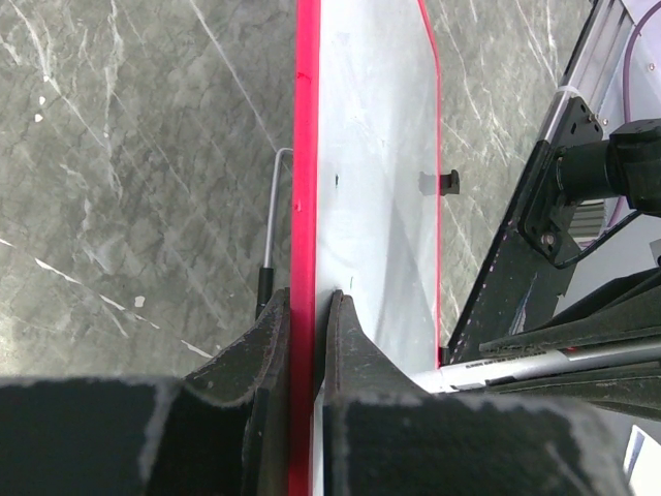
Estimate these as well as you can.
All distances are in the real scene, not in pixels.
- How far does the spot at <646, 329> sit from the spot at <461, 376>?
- Around 6.4 centimetres, point to point.
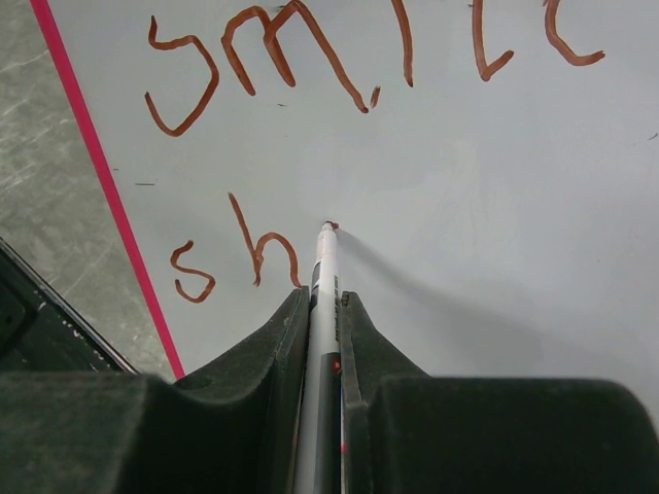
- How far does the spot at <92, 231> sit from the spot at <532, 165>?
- Around 33.6 centimetres, point to point.
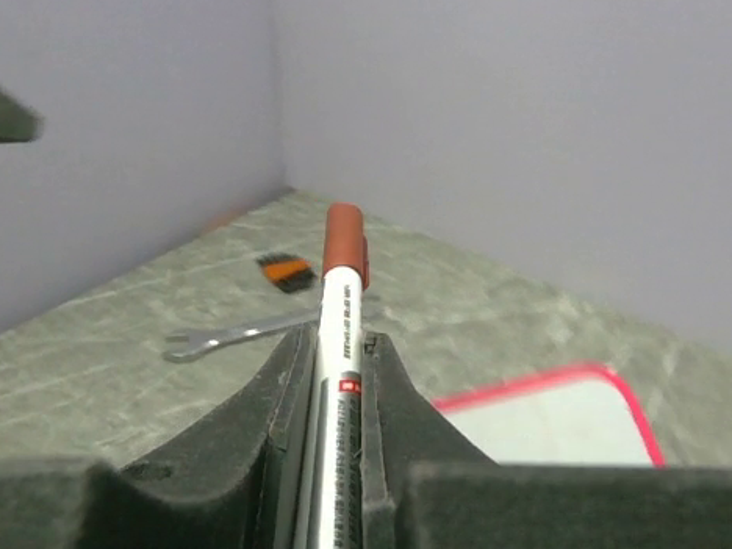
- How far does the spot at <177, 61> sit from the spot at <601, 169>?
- Around 49.2 centimetres, point to point.
